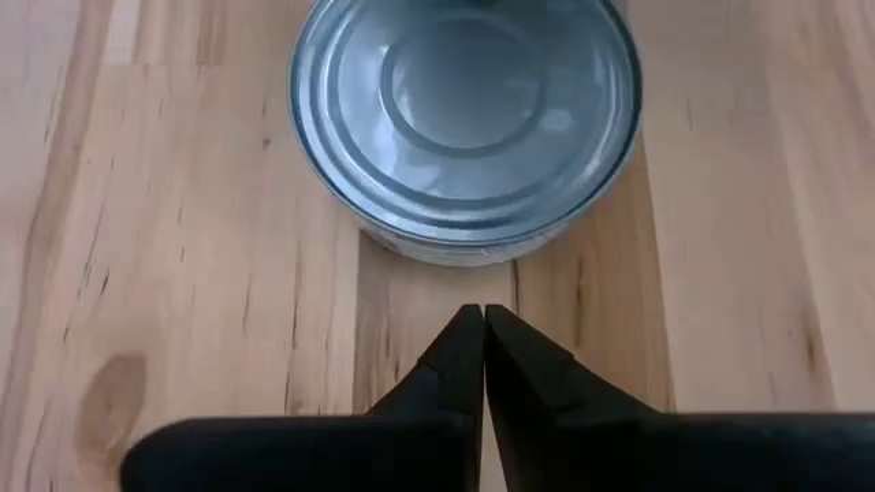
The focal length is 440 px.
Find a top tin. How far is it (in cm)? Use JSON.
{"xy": [466, 97], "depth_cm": 10.6}
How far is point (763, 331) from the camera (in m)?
0.125
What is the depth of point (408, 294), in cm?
12.7
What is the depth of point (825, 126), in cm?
14.1
